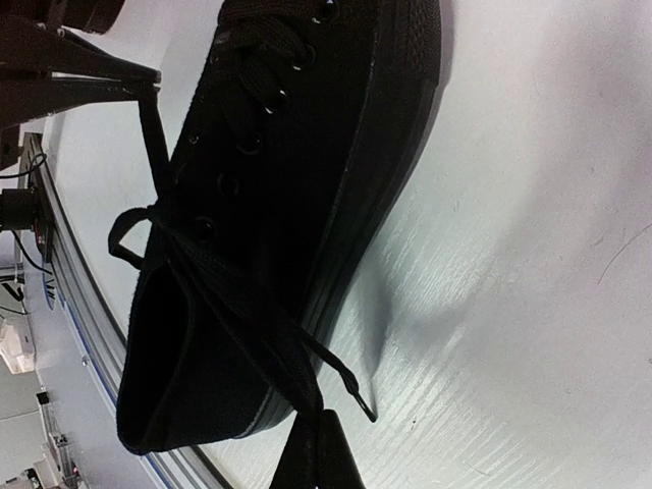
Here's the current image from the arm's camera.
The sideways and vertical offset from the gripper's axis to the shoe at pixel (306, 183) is 0.6 cm to the left and 5.7 cm up.
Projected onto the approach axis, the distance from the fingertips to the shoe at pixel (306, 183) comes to 4.1 cm.
